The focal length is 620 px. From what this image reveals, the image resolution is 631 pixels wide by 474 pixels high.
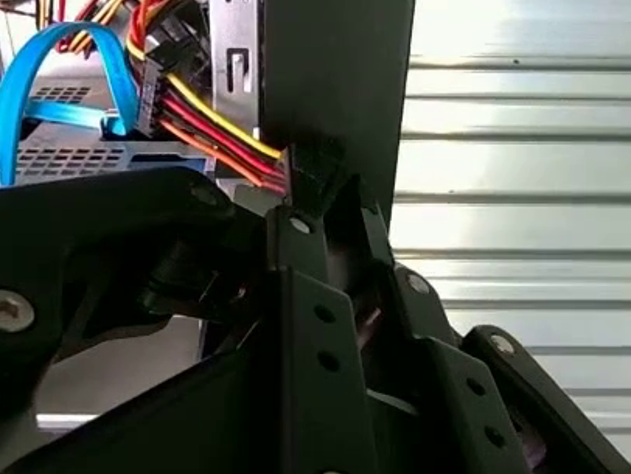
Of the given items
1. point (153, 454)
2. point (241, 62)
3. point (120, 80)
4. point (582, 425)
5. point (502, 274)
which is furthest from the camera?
point (502, 274)

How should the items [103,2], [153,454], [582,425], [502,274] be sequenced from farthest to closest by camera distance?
[502,274], [103,2], [582,425], [153,454]

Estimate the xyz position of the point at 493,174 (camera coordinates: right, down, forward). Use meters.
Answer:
(0.102, -0.036, 0.364)

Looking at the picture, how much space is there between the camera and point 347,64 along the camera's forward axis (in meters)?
0.152

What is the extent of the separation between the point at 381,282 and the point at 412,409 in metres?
0.035

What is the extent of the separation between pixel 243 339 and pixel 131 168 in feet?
0.461

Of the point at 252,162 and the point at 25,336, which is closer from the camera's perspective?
the point at 25,336

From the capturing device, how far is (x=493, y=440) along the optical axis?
0.290 ft

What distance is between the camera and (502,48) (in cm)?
32.6

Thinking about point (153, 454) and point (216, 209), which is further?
point (216, 209)

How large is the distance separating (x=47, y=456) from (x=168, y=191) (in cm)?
5.6

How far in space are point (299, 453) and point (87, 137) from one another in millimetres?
202

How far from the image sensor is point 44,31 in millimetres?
154

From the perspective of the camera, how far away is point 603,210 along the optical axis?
38.1cm

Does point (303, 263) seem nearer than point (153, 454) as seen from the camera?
No

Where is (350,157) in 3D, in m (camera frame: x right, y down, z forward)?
(0.009, -0.021, 0.165)

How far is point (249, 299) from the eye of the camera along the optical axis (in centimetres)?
11.1

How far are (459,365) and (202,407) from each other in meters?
0.043

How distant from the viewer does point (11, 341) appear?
6.6 centimetres

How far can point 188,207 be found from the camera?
0.107 m

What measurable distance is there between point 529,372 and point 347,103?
0.256ft

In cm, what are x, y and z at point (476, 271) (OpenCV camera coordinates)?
(10.2, 2.2, 39.9)

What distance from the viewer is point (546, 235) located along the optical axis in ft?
1.274
